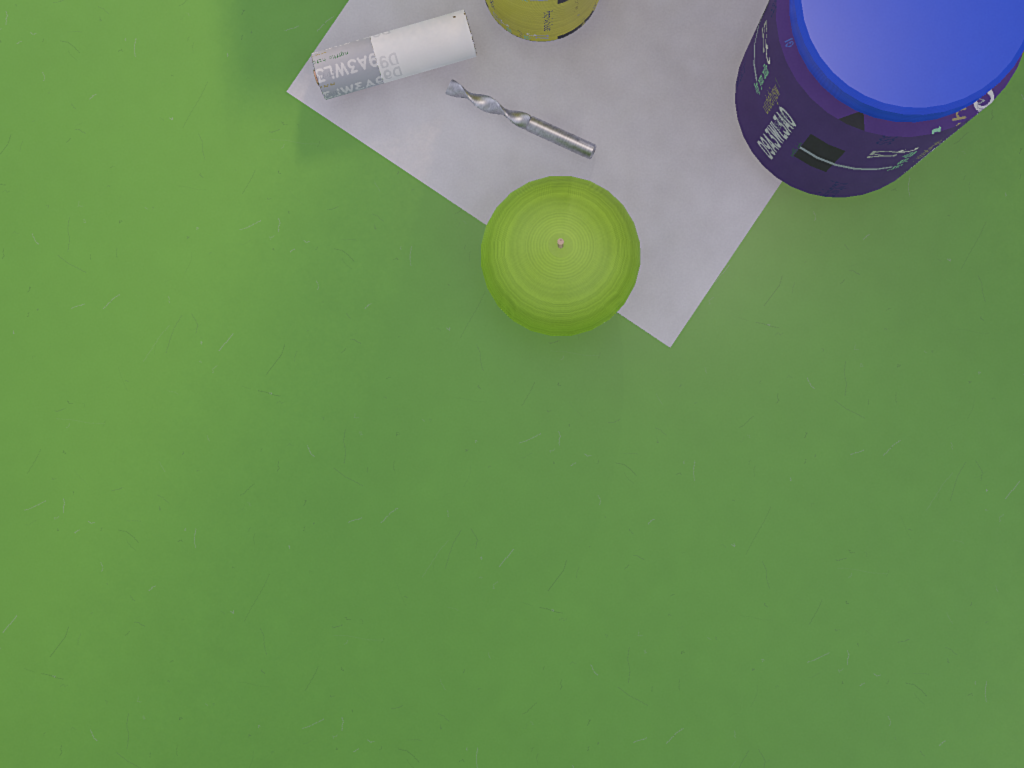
From this vantage point, how far off is the surface at <322, 83>? (Unit: meters) Approx. 0.617 meters.
Which has the lower depth value, the surface at <527, 9> or the surface at <977, 54>? The surface at <977, 54>.
I'm wondering how far the surface at <313, 370> is from the battery at <393, 55>. (Unit: meters) Approx. 0.142 meters.
Depth of the battery at <393, 55> from the viewer? (Unit: meters) Approx. 0.616 meters.
Depth of the surface at <313, 370> from the viewer? (Unit: meters) Approx. 0.631 meters.
Depth estimate for the surface at <426, 70>, please. (Unit: meters) Approx. 0.626 meters.
how far away is the surface at <977, 371> from the camera in this shot
(Unit: meters) Approx. 0.621 meters.
Could you work out the distance between the surface at <426, 70> and the surface at <322, 83>? (Unit: meters) Approx. 0.046 meters.
